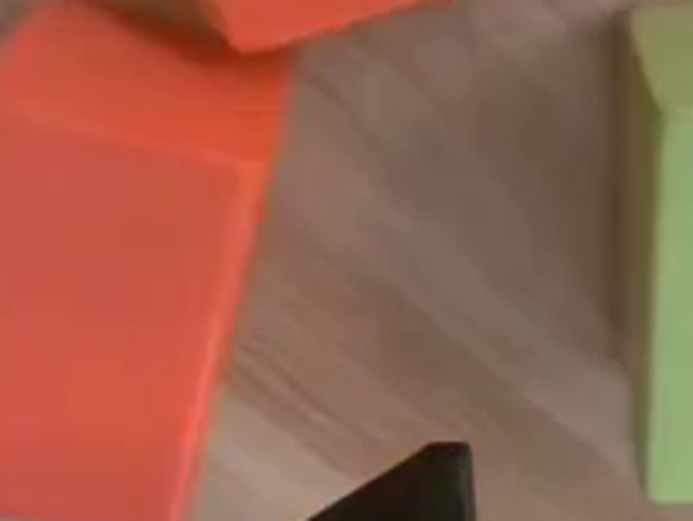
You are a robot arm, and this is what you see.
The distance between the lens and point column 474, row 384 is 178 millimeters.
The photo places point column 263, row 63 at a depth of 145 millimeters.
From where the picture was taken, point column 567, row 439 is about 183 millimeters away.
Out of point column 322, row 322 and point column 1, row 60, the one further from the camera is point column 322, row 322.
The camera is separated from point column 201, row 388 by 143 millimeters.
Relative to the camera, point column 294, row 457 sits at a depth of 188 millimeters.
Between point column 322, row 322 and point column 567, row 439, the distance is 45 millimeters.
